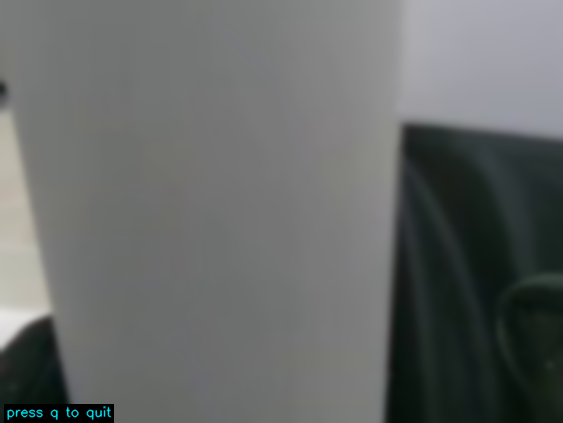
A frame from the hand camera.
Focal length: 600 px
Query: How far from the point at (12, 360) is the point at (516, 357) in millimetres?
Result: about 75 mm
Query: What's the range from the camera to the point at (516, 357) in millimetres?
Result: about 95 mm
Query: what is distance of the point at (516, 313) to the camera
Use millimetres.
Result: about 96 mm
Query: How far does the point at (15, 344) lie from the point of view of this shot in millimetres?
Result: about 73 mm
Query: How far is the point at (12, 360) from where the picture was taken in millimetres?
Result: about 69 mm
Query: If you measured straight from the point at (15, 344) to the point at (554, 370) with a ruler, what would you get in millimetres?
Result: about 72 mm
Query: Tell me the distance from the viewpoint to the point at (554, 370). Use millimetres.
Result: about 81 mm
